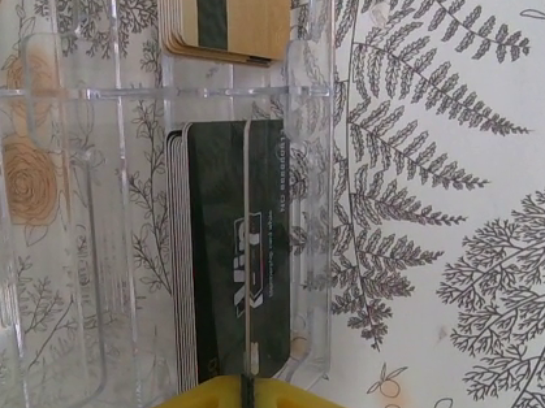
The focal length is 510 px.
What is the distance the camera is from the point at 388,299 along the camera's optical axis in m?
0.171

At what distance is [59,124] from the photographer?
204 mm

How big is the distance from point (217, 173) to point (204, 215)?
0.039ft

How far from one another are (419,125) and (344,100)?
0.025 meters

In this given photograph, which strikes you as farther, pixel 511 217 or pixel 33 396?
pixel 33 396

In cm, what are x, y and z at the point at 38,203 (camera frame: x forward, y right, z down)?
(21.5, -10.3, 0.0)

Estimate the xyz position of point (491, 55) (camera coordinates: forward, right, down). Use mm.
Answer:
(150, 62, -42)

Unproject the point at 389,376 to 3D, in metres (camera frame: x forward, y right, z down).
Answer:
(0.175, 0.040, 0.059)

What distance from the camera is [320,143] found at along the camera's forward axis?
0.169 m

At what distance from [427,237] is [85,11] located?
15.0 centimetres

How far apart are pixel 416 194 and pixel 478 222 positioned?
0.020m

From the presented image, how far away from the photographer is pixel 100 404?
22.3 centimetres

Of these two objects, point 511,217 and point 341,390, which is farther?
point 341,390

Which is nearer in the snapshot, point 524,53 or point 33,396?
point 524,53

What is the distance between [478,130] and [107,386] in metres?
0.182

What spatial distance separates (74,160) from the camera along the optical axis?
205 millimetres

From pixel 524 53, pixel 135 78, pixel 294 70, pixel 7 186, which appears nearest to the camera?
pixel 524 53

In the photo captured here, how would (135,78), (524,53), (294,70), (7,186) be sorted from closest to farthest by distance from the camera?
(524,53) → (294,70) → (135,78) → (7,186)

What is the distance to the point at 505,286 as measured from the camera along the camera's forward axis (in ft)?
0.519

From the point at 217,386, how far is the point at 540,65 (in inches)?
4.91

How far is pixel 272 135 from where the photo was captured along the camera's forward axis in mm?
158

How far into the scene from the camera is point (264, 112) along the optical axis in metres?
0.172

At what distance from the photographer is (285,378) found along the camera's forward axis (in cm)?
18.6
